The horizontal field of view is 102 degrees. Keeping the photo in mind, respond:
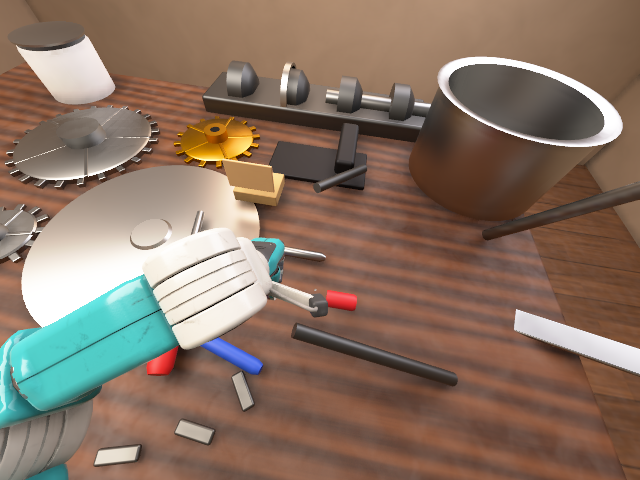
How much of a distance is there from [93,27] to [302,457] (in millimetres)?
3245

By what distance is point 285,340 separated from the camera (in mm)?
453

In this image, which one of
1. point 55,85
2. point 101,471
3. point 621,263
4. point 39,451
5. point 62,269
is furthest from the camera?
point 621,263

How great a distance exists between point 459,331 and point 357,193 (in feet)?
1.249

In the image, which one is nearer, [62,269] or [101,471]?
[101,471]

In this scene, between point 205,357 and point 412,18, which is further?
point 412,18

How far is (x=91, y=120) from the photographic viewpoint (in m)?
0.696

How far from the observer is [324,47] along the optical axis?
6.480 feet

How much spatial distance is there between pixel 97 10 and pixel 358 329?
3062 millimetres

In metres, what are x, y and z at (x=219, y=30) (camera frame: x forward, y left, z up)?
(1.993, 0.772, 1.609)

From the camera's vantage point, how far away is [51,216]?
571 mm

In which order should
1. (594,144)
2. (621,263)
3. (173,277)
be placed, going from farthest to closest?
(621,263) > (594,144) > (173,277)

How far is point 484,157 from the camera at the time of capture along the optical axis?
1.704 feet

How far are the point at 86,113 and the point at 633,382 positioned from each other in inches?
94.04

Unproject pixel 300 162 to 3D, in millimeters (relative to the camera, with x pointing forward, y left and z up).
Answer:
(700, 53, 209)

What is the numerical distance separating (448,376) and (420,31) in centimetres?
223.3

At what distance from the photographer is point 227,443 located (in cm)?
36.9

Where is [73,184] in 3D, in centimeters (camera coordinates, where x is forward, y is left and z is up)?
(62.7, 59.6, 13.4)

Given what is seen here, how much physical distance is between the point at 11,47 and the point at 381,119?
3052 millimetres

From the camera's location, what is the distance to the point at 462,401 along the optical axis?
0.416m

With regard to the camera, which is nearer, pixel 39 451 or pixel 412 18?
pixel 39 451

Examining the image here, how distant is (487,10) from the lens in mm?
1670

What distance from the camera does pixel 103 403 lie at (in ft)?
1.269
